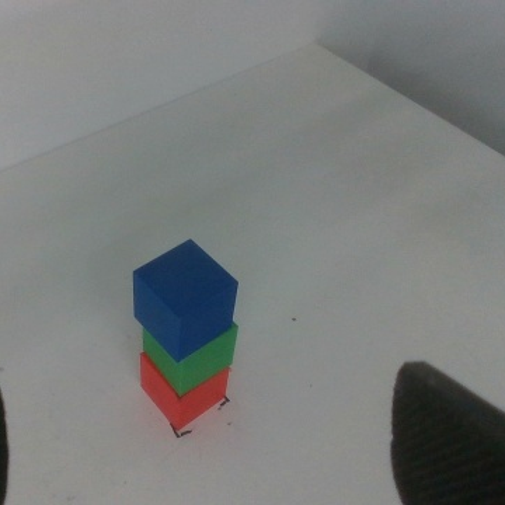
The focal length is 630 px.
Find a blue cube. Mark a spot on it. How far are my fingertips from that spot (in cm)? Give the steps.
Where the fingertips would meet: at (205, 408), depth: about 11.9 cm
Blue cube: at (185, 288), depth: about 40.6 cm
Ahead = object depth - fingertip depth = 40.6 - 11.9 = 28.7 cm
Right of the fingertips: about -0.3 cm
Down from the fingertips: about -0.8 cm
Straight-line distance = sqrt(ahead^2 + right^2 + down^2) = sqrt(28.7^2 + (-0.3)^2 + (-0.8)^2) = 28.7 cm
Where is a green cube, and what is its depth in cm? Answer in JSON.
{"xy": [185, 372], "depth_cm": 44.7}
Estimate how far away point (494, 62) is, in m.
0.855
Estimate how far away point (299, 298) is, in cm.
58.2
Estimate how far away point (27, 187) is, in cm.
68.5
